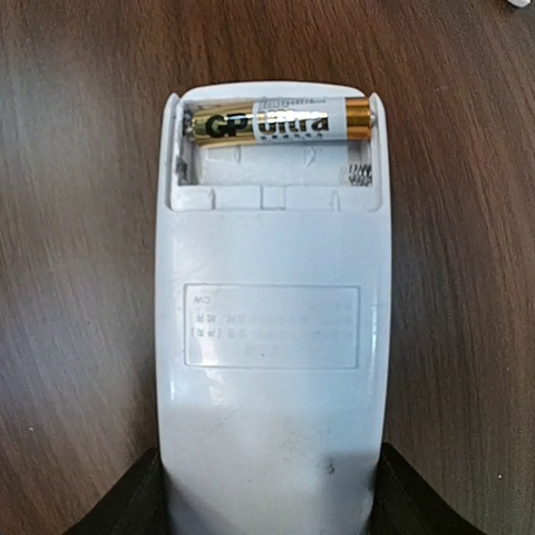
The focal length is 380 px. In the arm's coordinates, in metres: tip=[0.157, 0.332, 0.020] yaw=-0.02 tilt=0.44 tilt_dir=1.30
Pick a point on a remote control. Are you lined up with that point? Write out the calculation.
Remote control: at (274, 334)
Spot straight below the gripper: (267, 467)
Gap right in the image: about 0.000 m
Gap up in the image: about 0.039 m
Image right, in the arm's axes = (cos(yaw), sin(yaw)) = (cos(-0.02), sin(-0.02)) = (1.000, -0.020)
Image up, in the arm's axes = (-sin(yaw), cos(yaw)) = (0.020, 1.000)
Move = gap right * image right + gap up * image up = 0.000 * (1.000, -0.020) + 0.039 * (0.020, 1.000) = (0.001, 0.039) m
Goal = tip + move = (0.157, 0.332) + (0.001, 0.039) = (0.158, 0.371) m
Length of the move = sqrt(0.001^2 + 0.039^2) = 0.039 m
Lined up (within 0.02 m)? 0.039 >= 0.02, so no
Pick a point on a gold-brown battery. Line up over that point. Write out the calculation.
Gold-brown battery: at (279, 124)
Spot straight below the gripper: (267, 467)
Gap right in the image: about 0.002 m
Gap up in the image: about 0.086 m
Image right, in the arm's axes = (cos(yaw), sin(yaw)) = (cos(-0.02), sin(-0.02)) = (1.000, -0.020)
Image up, in the arm's axes = (-sin(yaw), cos(yaw)) = (0.020, 1.000)
Move = gap right * image right + gap up * image up = 0.002 * (1.000, -0.020) + 0.086 * (0.020, 1.000) = (0.004, 0.086) m
Goal = tip + move = (0.157, 0.332) + (0.004, 0.086) = (0.161, 0.418) m
Length of the move = sqrt(0.004^2 + 0.086^2) = 0.086 m
Already lined up (within 0.02 m)? 0.086 >= 0.02, so no
